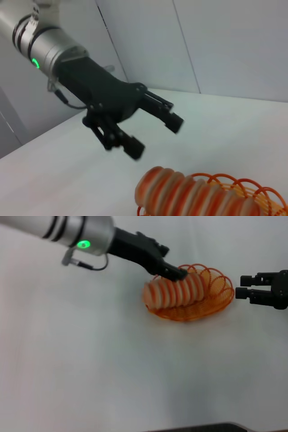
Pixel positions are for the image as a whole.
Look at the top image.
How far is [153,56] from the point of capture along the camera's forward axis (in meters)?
0.841

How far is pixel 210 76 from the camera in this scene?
0.661 metres

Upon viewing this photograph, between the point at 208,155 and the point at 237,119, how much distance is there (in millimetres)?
117

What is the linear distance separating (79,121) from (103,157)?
32.7 cm

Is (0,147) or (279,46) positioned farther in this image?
(0,147)

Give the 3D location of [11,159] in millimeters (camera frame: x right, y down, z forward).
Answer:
(-405, 152, 819)

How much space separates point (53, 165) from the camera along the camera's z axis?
670 mm

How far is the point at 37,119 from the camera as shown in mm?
973

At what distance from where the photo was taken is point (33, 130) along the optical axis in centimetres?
97.6

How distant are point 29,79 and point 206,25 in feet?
2.084

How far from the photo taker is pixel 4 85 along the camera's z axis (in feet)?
2.954

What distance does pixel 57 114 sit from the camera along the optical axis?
1.004 metres

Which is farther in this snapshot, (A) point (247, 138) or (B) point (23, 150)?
(B) point (23, 150)

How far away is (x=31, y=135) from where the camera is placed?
97.8 centimetres

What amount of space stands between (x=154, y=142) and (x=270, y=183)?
0.264 meters

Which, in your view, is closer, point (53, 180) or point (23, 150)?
point (53, 180)

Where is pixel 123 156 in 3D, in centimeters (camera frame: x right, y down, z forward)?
(-4.9, 10.1, 57.7)
